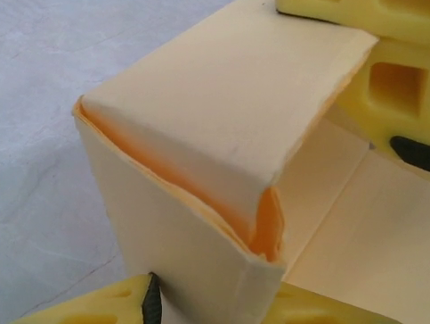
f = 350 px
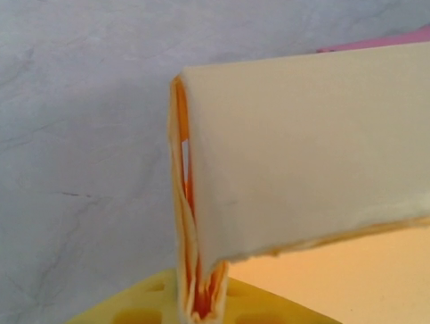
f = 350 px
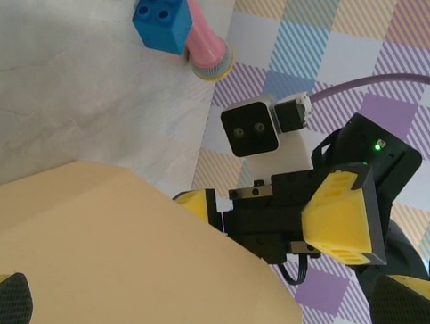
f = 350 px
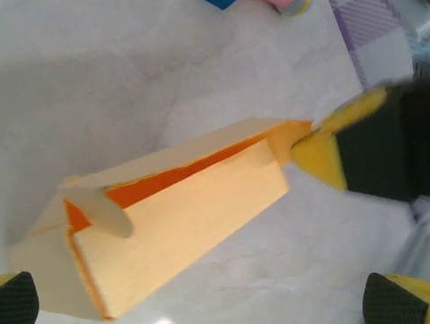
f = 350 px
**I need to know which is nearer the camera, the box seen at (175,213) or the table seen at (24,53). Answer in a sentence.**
That's the box.

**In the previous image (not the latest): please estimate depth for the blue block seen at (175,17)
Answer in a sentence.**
The blue block seen at (175,17) sits about 24.8cm away.

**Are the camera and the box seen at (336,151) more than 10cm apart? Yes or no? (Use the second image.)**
no

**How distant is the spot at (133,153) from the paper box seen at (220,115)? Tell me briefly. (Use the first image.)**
Just about 1.7cm.

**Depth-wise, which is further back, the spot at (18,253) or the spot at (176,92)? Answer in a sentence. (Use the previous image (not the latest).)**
The spot at (176,92) is deeper.

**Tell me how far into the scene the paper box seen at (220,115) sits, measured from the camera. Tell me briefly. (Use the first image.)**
Roughly 5.4cm from the viewpoint.

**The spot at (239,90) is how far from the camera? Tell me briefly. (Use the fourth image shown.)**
Close to 39.7cm.

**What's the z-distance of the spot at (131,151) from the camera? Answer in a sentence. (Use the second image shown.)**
It's roughly 25.4cm from the lens.

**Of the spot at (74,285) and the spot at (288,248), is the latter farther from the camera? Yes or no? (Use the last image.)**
yes

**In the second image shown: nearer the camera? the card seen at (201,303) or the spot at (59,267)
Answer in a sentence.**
The card seen at (201,303) is the nearer one.

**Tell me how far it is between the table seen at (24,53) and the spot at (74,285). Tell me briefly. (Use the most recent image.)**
Best guess: 17.2cm.

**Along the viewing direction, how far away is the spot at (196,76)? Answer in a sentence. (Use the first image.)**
The depth is 6.1cm.

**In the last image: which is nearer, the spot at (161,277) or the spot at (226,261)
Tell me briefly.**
Should be the spot at (161,277).

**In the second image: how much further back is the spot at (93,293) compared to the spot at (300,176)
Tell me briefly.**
Looks like 12.9cm.

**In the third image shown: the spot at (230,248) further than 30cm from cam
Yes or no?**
no

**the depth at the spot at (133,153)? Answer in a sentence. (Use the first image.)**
The spot at (133,153) sits about 6.0cm away.

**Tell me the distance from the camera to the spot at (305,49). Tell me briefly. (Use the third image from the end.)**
37.1cm, roughly.

